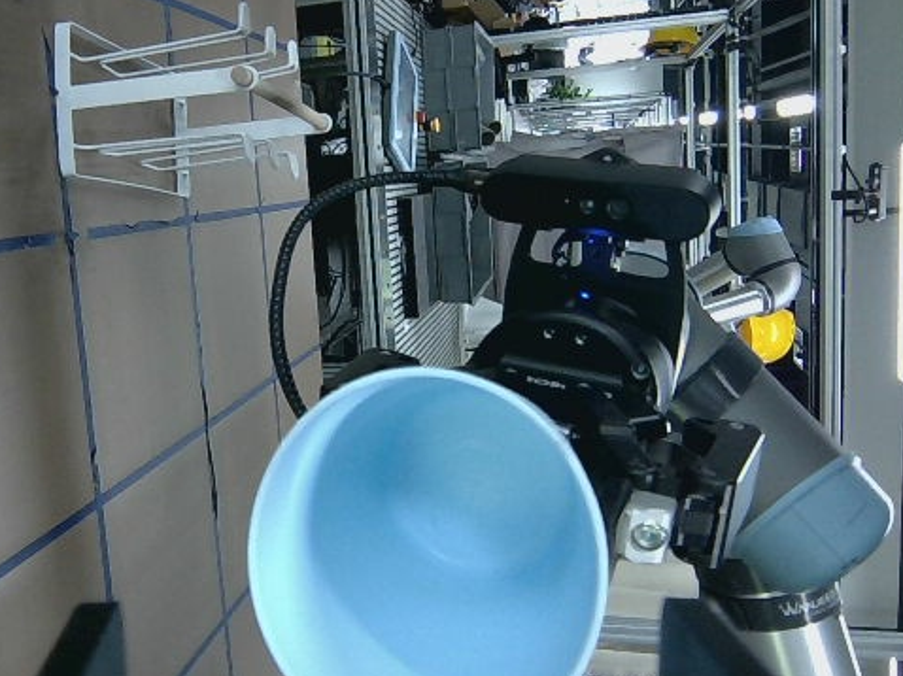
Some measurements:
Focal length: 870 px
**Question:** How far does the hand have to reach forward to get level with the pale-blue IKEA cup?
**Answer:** 83 mm

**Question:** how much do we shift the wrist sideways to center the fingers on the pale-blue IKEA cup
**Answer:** Right by 16 mm

